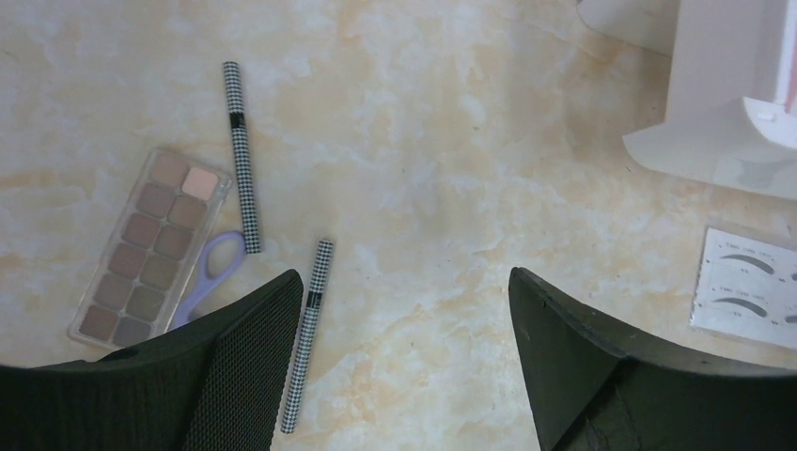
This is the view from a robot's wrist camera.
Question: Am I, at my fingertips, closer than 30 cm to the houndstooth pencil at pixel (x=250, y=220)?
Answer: yes

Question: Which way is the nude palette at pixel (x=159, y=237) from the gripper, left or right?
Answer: left

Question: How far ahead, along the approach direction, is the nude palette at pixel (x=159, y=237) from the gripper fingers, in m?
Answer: about 0.081 m

